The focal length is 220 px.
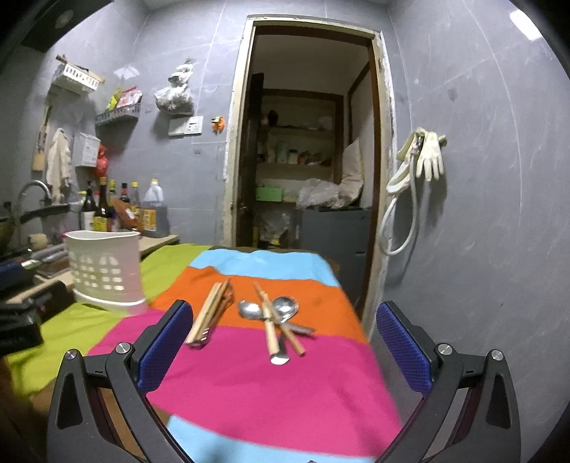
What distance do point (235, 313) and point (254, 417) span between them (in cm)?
20.0

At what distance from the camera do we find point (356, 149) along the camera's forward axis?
159.5cm

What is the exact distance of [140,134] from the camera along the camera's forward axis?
0.83 metres

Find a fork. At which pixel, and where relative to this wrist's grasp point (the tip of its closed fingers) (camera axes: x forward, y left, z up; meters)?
[212, 313], offset (0.179, 0.108, -0.080)

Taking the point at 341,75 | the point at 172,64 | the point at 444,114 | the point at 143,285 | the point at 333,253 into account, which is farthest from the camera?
the point at 341,75

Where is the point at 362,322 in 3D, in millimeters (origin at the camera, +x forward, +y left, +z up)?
(1062, -430, -453)

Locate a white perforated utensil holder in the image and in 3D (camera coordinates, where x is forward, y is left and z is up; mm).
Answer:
(105,271), at (255, 275, -52)

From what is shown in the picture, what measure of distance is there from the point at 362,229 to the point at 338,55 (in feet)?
5.17

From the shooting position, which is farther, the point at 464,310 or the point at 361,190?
the point at 361,190

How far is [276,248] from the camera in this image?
6.669ft

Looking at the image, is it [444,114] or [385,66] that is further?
[385,66]

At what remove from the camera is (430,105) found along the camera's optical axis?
2.113ft

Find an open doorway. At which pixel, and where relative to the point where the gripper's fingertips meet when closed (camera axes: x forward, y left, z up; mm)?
(306, 160), offset (1999, -244, 820)

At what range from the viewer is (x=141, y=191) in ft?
2.90

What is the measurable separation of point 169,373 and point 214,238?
79.5 centimetres

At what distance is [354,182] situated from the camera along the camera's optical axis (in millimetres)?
1656

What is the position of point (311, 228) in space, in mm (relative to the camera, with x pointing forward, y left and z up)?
(1292, -172, 57)

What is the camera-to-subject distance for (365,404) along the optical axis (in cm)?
15.3

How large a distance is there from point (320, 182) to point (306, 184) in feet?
0.34

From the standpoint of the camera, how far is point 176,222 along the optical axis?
91.6 cm

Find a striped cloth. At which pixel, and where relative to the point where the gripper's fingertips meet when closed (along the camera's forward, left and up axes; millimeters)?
[267, 385], offset (54, 16, -111)
